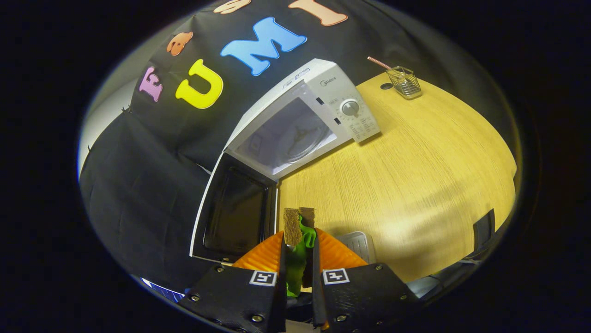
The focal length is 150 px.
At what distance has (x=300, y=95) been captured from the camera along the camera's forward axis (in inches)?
11.59

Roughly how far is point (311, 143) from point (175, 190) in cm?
98.9

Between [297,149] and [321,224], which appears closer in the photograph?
[321,224]

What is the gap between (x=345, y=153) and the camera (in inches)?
16.67

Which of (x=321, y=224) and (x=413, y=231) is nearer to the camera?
(x=413, y=231)

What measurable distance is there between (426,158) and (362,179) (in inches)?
6.85

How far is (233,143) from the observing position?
397 millimetres

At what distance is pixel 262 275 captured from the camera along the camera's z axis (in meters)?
0.062

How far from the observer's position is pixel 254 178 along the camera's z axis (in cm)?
46.8

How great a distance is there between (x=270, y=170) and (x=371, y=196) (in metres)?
0.347

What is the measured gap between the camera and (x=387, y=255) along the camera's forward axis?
0.216 meters

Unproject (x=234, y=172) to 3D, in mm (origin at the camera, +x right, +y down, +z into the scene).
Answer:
(-186, 1, 410)

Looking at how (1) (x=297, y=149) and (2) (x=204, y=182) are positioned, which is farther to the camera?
(2) (x=204, y=182)

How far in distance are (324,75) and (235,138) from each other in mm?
293

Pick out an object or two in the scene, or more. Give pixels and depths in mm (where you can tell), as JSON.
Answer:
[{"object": "pale container", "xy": [358, 245], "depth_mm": 238}, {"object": "small wire basket", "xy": [405, 82]}, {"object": "green toy food", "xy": [302, 252], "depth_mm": 106}, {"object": "wooden table", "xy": [406, 185], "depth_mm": 263}, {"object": "white microwave", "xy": [323, 92], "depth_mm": 267}]

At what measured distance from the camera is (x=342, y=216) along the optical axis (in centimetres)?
33.4

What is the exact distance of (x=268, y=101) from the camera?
1.087 feet

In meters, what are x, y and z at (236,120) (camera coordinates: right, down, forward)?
(-0.370, -0.348, 0.791)
